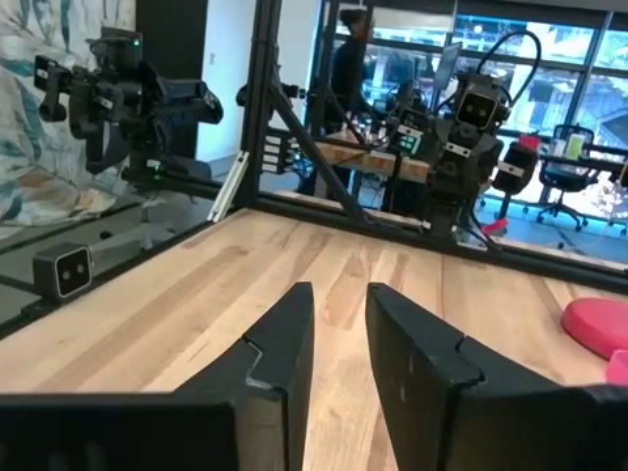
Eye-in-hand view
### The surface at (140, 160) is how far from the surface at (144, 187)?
Approx. 0.059 metres.

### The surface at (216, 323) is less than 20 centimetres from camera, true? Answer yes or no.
No.

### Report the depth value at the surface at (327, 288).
Approx. 0.546 metres.

